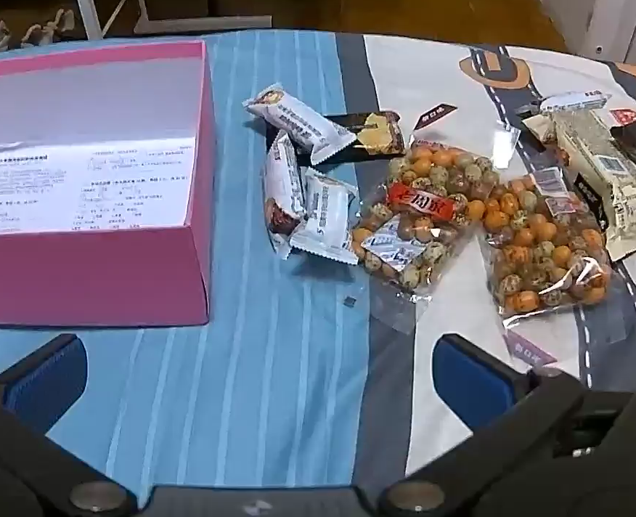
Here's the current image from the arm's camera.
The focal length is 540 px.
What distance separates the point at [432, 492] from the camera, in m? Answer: About 0.066 m.
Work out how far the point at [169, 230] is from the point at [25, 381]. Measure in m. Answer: About 0.193 m.
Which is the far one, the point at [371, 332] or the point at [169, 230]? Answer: The point at [371, 332].
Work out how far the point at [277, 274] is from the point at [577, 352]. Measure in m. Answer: About 0.224 m.
